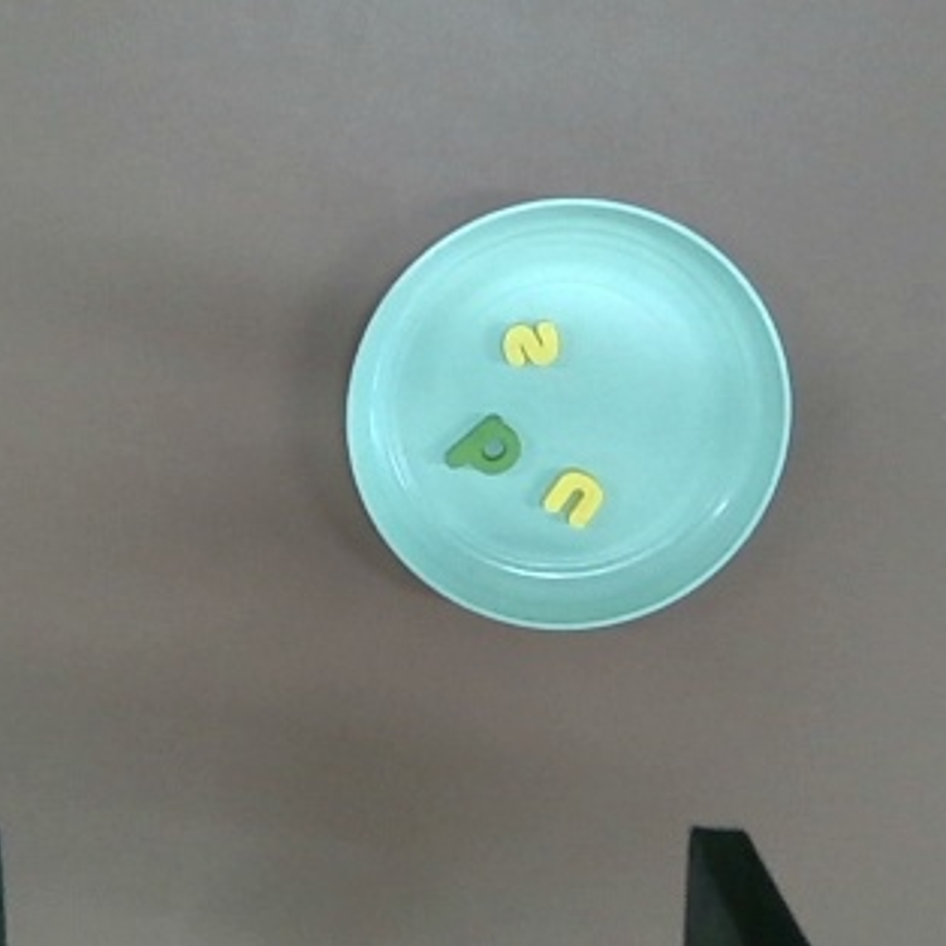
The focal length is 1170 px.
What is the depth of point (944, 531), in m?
0.56
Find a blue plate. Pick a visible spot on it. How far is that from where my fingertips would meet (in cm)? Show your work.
Where the fingertips would meet: at (355, 857), depth ~ 16.4 cm
Blue plate: at (567, 411), depth ~ 53.9 cm
Forward = object depth - fingertip depth = 53.9 - 16.4 = 37.5 cm
Right of the fingertips ~ 7.3 cm
Down from the fingertips ~ -7.0 cm
Total distance = sqrt(forward**2 + right**2 + down**2) = sqrt(37.5**2 + 7.3**2 + (-7.0)**2) = 38.8 cm
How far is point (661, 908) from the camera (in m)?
0.61
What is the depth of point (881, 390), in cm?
54.0
